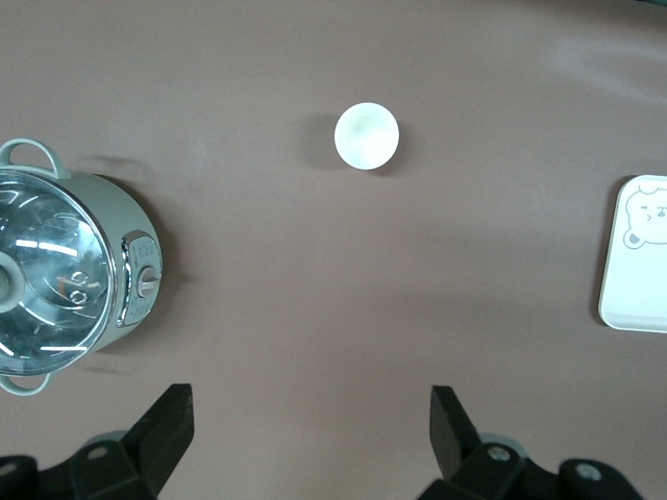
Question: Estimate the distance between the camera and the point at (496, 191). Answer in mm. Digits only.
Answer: 568

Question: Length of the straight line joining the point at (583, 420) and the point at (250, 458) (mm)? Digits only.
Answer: 517

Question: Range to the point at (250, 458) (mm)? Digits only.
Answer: 632

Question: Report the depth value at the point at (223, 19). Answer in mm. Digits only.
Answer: 543

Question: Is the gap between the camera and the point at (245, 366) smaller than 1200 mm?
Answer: yes

